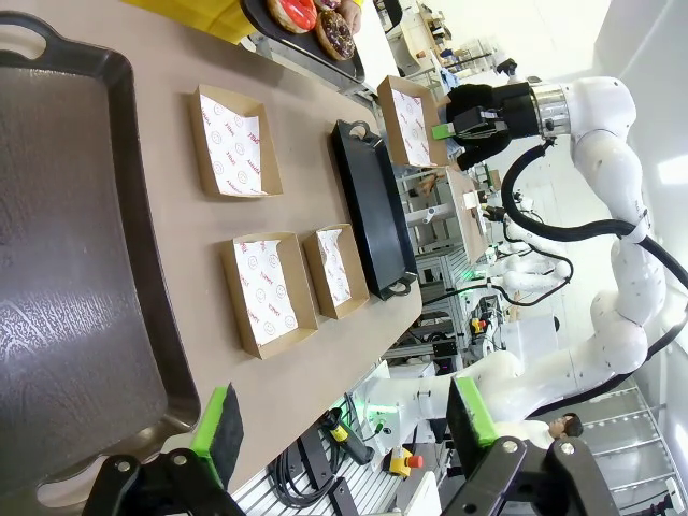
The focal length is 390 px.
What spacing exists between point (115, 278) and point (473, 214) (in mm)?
2547

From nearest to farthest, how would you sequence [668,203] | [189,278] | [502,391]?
[189,278] → [502,391] → [668,203]

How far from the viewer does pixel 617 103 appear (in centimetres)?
46.4

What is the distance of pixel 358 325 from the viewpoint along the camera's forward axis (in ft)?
2.335

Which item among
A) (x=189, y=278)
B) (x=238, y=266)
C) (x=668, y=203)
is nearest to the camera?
(x=189, y=278)

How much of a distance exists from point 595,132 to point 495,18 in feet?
14.180

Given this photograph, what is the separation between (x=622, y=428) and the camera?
2.965 metres

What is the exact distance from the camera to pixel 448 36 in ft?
12.959

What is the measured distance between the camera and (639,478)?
7.609 feet

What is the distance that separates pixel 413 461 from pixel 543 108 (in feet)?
3.091

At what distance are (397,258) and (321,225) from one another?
326 millimetres

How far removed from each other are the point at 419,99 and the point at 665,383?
4.052 metres

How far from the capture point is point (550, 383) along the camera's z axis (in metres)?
0.742

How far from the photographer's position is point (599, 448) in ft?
9.475

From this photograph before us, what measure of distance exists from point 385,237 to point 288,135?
1.216 feet

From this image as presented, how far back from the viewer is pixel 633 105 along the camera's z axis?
1.505ft

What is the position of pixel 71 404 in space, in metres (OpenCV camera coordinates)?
(-0.218, 0.113, 0.244)

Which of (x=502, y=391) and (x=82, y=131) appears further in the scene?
(x=502, y=391)

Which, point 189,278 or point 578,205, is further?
point 578,205

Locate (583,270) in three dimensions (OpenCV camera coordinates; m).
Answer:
(2.393, 0.069, 3.378)

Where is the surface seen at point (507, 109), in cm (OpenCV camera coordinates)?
(25.7, -24.1, 53.8)

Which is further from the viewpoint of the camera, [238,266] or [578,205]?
[578,205]

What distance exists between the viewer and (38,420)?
21.4cm
